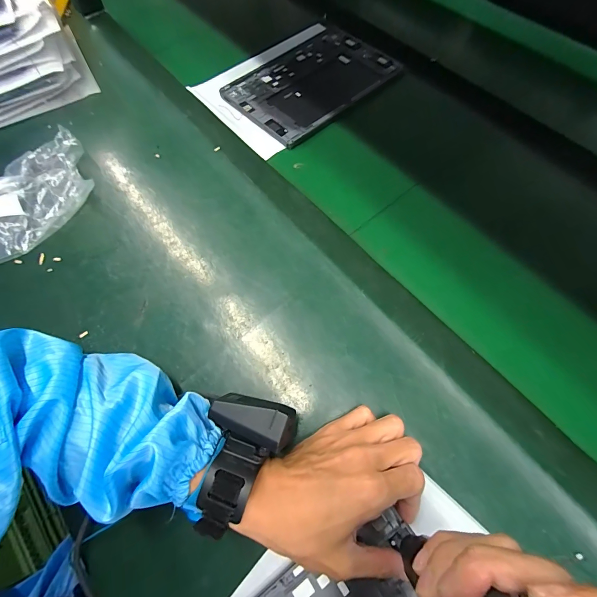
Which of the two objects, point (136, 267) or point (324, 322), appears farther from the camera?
point (136, 267)

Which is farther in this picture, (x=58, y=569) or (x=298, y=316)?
(x=58, y=569)

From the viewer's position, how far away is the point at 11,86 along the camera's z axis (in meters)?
0.436

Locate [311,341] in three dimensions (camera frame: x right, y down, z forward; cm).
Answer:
(1.4, 4.5, 31.8)

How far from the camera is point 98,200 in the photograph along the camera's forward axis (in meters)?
0.414

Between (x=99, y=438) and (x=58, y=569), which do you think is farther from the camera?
(x=58, y=569)

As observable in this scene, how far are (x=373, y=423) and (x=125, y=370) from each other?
8.77 inches

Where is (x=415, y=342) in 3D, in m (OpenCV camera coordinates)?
(0.118, 0.045, 0.308)

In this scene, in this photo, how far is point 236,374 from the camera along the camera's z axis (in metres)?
0.309

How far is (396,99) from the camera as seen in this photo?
481 mm

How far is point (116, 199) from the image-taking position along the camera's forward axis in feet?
1.360

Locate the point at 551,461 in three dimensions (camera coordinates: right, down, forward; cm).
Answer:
(21.8, 14.0, 26.3)

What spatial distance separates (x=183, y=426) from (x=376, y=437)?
0.155m

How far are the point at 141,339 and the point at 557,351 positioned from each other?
17.63 inches

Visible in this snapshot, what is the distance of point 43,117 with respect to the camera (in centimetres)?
48.4

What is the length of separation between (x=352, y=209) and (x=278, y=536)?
1.117ft

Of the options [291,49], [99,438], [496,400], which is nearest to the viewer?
[99,438]

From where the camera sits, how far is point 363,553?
22.4cm

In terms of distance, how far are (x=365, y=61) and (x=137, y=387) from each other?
59.0cm

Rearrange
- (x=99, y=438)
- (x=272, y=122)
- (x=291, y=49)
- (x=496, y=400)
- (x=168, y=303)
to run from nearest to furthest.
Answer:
(x=99, y=438) < (x=496, y=400) < (x=168, y=303) < (x=272, y=122) < (x=291, y=49)

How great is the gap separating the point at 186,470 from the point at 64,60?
23.27 inches

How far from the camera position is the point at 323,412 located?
29.0 centimetres

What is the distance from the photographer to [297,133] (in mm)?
442
